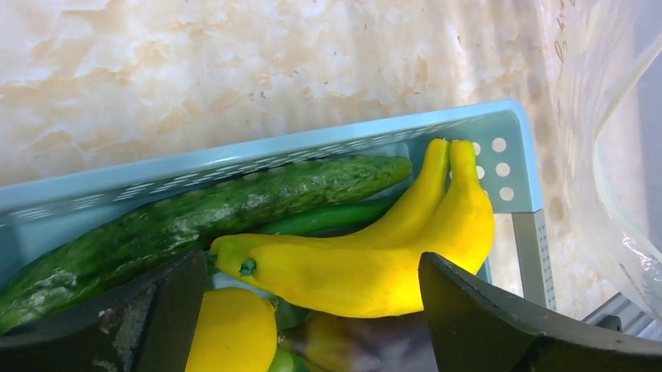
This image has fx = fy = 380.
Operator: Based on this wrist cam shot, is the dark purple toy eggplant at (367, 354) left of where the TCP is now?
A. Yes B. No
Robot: B
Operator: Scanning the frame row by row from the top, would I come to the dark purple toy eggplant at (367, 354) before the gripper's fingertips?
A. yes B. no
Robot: B
